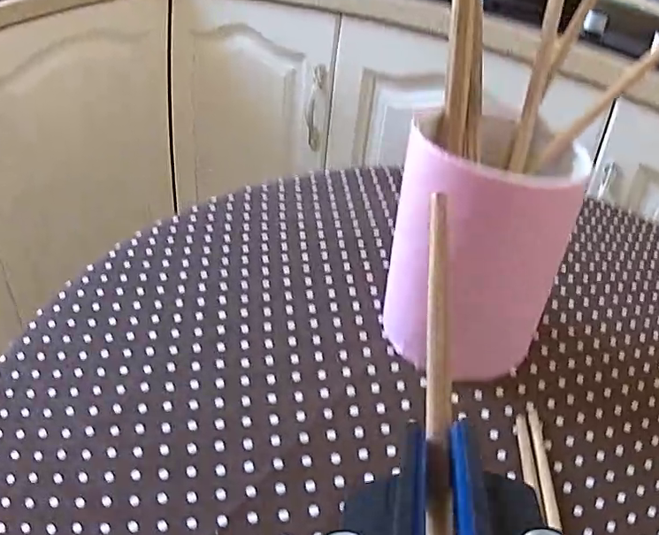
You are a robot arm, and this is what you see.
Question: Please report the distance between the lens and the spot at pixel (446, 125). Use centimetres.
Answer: 24.1

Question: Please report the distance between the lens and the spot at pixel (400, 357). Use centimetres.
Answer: 26.2

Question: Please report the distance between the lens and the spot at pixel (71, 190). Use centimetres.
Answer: 92.7

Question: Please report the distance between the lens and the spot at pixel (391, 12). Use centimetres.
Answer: 67.4

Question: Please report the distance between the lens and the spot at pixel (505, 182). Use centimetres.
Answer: 19.0

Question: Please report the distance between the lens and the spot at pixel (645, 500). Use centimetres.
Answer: 19.3

